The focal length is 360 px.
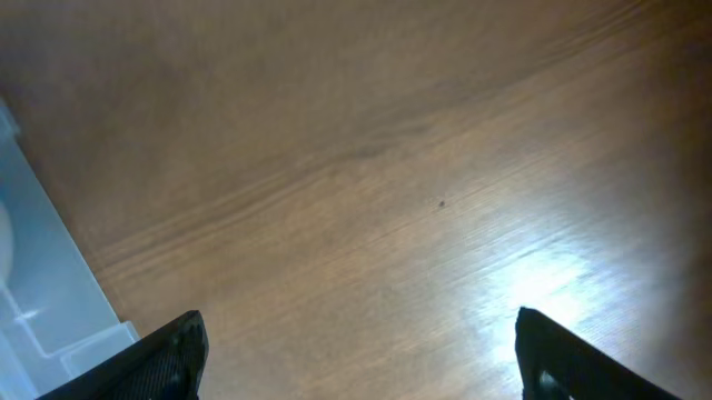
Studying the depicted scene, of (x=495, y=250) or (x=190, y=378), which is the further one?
(x=495, y=250)

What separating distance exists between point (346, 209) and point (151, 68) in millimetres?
226

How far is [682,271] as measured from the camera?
351 mm

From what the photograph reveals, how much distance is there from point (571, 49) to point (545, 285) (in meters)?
0.229

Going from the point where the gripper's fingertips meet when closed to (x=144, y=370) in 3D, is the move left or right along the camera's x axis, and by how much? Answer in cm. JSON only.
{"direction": "left", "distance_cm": 4.0}

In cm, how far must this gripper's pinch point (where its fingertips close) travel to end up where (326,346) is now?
27.3

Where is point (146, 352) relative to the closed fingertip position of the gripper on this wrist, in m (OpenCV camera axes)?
(-0.041, -0.004, -0.024)

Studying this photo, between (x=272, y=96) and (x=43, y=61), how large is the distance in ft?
0.705

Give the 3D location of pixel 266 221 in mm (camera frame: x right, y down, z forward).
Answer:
(-81, 22, 341)

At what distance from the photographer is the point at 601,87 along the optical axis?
34.6cm

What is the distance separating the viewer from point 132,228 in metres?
0.339

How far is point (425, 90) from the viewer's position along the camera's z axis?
13.45 inches

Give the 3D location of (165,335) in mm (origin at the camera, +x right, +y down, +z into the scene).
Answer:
(-41, 30, 78)

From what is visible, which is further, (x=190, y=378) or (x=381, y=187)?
(x=381, y=187)

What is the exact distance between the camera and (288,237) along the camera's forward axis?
1.121ft

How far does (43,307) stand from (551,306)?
48.4 centimetres

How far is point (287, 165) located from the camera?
34.0cm

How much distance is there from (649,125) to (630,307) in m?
0.179

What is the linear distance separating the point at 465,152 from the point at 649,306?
0.778 feet

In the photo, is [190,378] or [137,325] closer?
[190,378]

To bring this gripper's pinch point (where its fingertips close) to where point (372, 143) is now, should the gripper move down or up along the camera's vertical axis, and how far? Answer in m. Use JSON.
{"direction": "up", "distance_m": 0.087}

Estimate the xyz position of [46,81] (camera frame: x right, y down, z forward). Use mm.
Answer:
(-287, -110, 334)

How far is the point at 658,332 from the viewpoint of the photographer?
35.2 cm

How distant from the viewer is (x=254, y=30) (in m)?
0.337

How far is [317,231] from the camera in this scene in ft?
1.123
